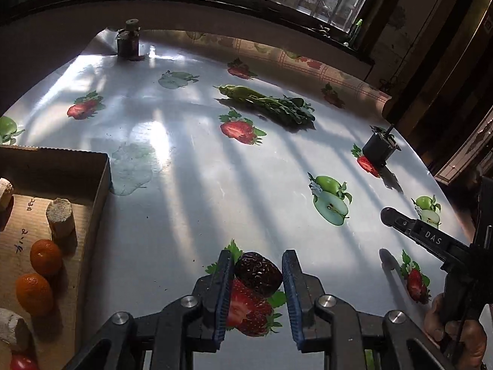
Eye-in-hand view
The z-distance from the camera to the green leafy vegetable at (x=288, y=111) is 39.8 cm.
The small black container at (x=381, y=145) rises 5.6 cm from the table.
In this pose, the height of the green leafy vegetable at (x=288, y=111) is 2.7 cm.
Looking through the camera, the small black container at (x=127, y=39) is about 38.5 cm away.
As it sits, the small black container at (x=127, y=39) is 9.0 cm tall.
